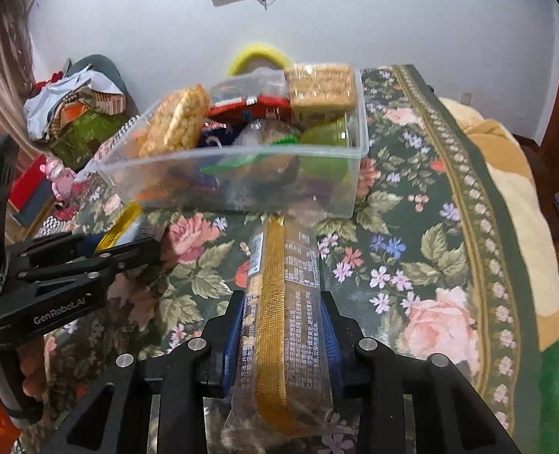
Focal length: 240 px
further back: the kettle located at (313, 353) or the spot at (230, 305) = Kettle not visible
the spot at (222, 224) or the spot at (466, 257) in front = spot at (466, 257)
